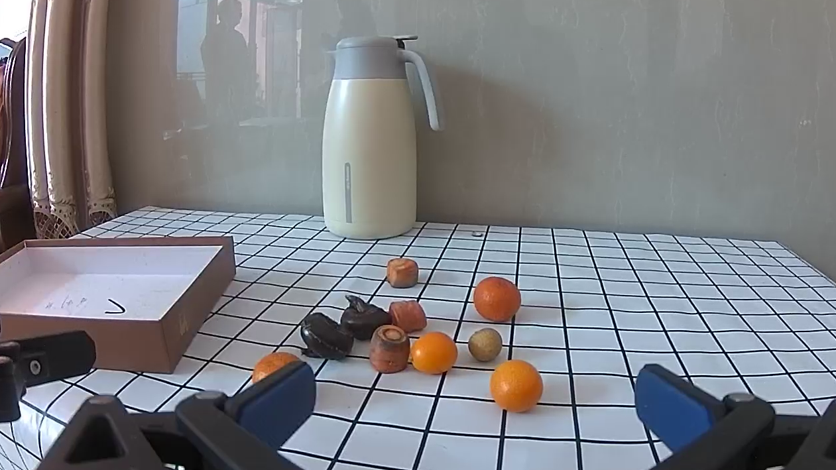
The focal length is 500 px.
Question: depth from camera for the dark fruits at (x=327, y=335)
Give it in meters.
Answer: 0.361 m

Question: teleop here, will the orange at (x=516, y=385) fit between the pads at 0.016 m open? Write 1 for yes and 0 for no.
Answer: 0

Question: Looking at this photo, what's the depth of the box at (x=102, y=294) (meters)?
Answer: 0.432 m

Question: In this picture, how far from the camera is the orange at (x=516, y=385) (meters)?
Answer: 0.311 m

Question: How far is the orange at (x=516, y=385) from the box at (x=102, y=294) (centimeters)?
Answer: 46.3 cm

